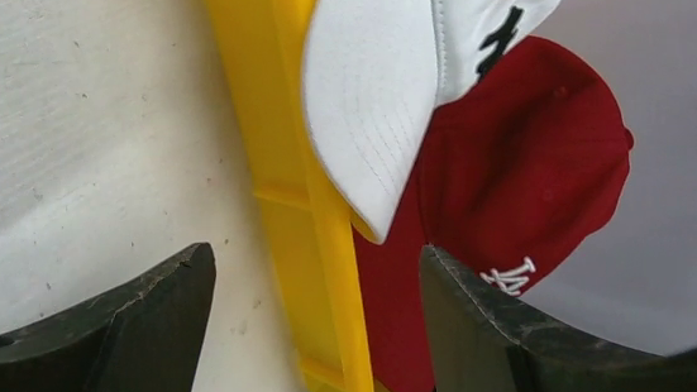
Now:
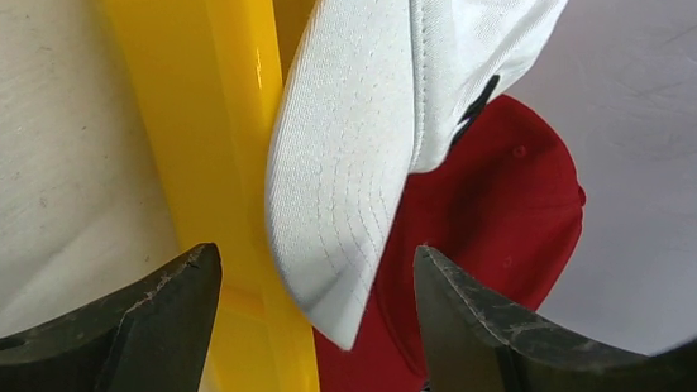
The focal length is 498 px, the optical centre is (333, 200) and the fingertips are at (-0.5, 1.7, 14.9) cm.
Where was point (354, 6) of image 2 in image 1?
out of view
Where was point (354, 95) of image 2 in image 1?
[374, 9]
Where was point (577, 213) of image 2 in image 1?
[622, 154]
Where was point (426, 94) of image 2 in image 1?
[444, 15]
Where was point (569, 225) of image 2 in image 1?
[614, 165]
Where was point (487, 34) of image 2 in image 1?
out of view
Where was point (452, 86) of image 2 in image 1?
[468, 8]
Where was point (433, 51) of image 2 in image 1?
out of view
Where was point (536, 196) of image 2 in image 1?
[578, 135]
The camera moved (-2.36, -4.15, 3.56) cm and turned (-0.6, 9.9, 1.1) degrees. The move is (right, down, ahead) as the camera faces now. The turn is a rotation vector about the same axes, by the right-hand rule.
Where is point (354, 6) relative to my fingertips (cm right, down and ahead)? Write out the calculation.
Match in image 1: out of view, so can't triangulate
Depth ≈ 13.8 cm
Right of the camera = (x - centre x) × depth / focal length = (354 - 333) × 13.8 / 498 = 0.6 cm
Down from the camera = (y - centre y) × depth / focal length = (6 - 200) × 13.8 / 498 = -5.4 cm
Offset = (right, down, depth) - fingertips = (0.6, -5.4, 13.8) - (-0.5, 1.7, 14.9) = (1.1, -7.1, -1.1) cm
Would closing now pinch that exact spot? no
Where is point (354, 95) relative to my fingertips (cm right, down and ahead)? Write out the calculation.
Match in image 1: (374, 9)
Lens distortion: small
With the camera's turn undone = (374, 9) rotated by (0.6, -9.9, -1.1) degrees = (284, 3)
Parallax in y = 3 - 95 = -92 px
Pixels from centre = 3 - 200 = -197 px
Depth = (focal length × move down - pixels from centre × move ahead) / parallax = (498 × (-4.15) - (-197) × 3.56) / (-92) = (-2066.7 - (-701.32)) / (-92) = -1365.38 / (-92) = 14.8 cm
Right of the camera = (x - centre x) × depth / focal length = (354 - 333) × 14.8 / 498 = 0.6 cm
Down from the camera = (y - centre y) × depth / focal length = (95 - 200) × 14.8 / 498 = -3.1 cm
Offset = (right, down, depth) - fingertips = (0.6, -3.1, 14.8) - (-0.5, 1.7, 14.9) = (1.1, -4.8, -0.1) cm
Would closing now pinch that exact spot? no
